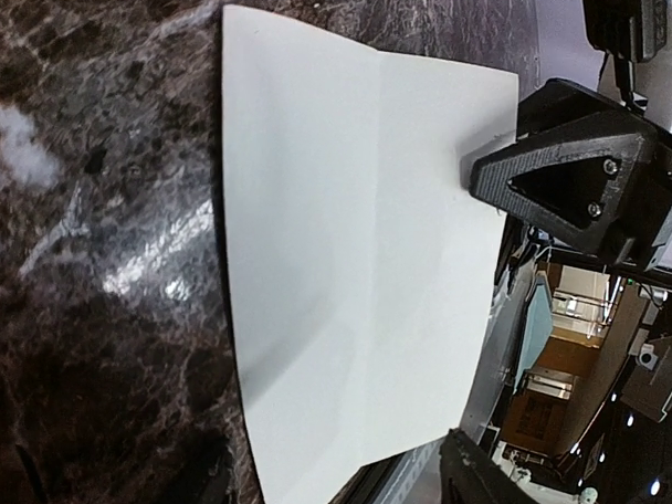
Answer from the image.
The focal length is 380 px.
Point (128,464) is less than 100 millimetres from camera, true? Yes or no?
yes
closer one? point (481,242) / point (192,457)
point (192,457)
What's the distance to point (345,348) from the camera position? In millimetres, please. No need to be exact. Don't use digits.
one hundred thirty-seven millimetres
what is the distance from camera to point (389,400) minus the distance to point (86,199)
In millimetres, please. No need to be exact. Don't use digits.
one hundred fifteen millimetres
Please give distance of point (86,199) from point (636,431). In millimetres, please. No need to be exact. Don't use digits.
five thousand eight millimetres
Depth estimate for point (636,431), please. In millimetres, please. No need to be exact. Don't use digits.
three thousand thirty-five millimetres
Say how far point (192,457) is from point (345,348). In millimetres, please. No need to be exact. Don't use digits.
sixty-eight millimetres
